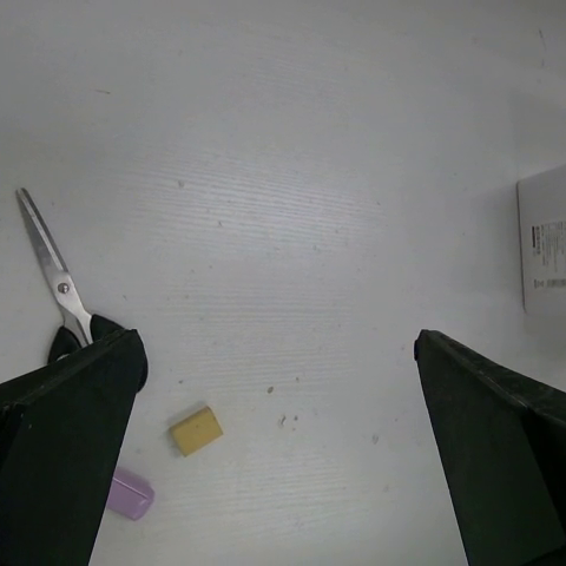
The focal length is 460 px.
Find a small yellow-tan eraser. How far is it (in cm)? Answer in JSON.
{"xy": [197, 429], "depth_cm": 33.3}
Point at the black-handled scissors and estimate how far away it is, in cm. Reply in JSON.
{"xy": [83, 327], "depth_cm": 31.4}
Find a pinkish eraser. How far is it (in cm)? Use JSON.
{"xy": [132, 495], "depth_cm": 31.2}
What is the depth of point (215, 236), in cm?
35.4
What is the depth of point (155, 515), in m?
0.329
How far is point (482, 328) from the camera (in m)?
0.451
